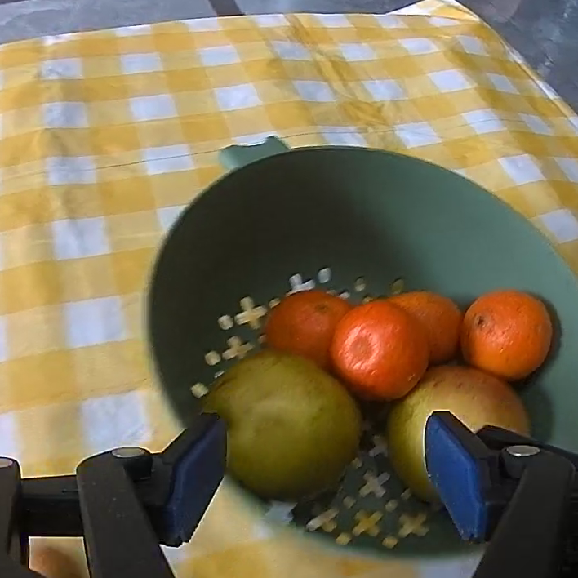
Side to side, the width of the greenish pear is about 0.064 m.
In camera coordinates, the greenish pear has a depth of 0.226 m.
